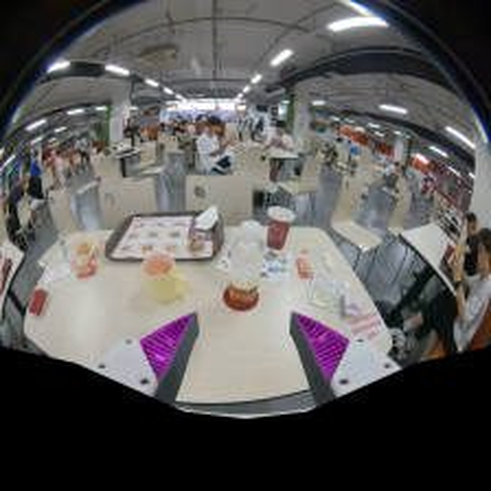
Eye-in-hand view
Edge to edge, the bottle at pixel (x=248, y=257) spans 56 mm.
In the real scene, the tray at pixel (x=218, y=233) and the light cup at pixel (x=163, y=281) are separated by 295 mm, point to point.
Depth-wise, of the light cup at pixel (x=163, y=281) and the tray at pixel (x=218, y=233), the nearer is the light cup.
